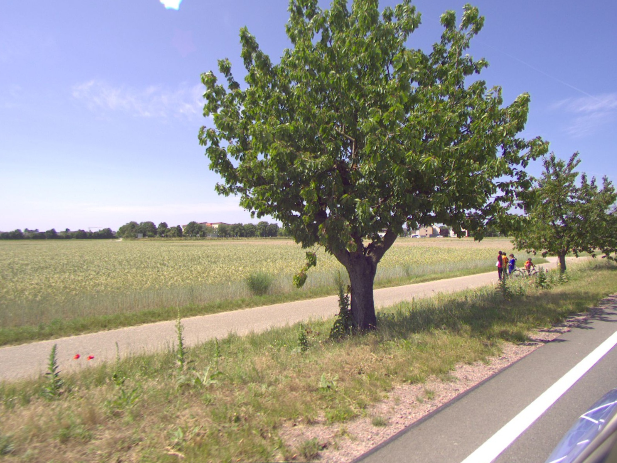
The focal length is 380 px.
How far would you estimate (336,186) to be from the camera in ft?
25.4

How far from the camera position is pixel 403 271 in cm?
2144

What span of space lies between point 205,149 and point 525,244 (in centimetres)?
1751

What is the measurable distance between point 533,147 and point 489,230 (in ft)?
5.59

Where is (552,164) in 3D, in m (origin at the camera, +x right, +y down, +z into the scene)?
(10.72, -2.84, 17.57)

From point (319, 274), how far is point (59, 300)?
1022 centimetres

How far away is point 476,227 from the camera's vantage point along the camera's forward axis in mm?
7366

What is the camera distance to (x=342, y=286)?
337 inches

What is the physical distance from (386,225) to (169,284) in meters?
8.18

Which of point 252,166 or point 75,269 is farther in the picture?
point 75,269

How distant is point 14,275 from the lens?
12.9 meters

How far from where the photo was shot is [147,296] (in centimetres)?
1251

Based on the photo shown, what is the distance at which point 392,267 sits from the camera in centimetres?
2084

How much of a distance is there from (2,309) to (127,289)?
309 centimetres

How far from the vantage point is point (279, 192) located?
27.2ft

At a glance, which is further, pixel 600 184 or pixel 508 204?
pixel 600 184

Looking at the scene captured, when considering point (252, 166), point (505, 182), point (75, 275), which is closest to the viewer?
point (252, 166)

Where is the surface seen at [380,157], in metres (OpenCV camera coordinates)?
(1.06, -1.05, 5.74)

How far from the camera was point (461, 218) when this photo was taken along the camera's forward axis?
298 inches

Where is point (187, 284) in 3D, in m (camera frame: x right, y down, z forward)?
(-4.11, 1.72, 12.76)

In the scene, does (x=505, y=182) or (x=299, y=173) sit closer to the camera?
(x=299, y=173)

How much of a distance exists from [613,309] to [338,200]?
5.71 metres

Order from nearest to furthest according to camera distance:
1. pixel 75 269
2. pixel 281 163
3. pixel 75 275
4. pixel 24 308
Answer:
pixel 281 163, pixel 24 308, pixel 75 275, pixel 75 269
